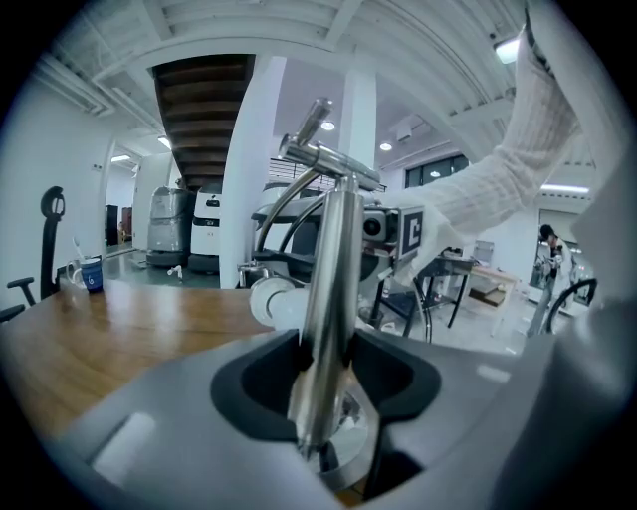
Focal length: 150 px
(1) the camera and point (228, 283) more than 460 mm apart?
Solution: Yep.
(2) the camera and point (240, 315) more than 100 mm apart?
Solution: Yep.
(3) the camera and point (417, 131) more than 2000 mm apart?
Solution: Yep.
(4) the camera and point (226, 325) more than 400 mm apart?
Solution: Nope.
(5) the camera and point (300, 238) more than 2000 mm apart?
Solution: Nope.
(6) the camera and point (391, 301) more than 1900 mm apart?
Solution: Nope.
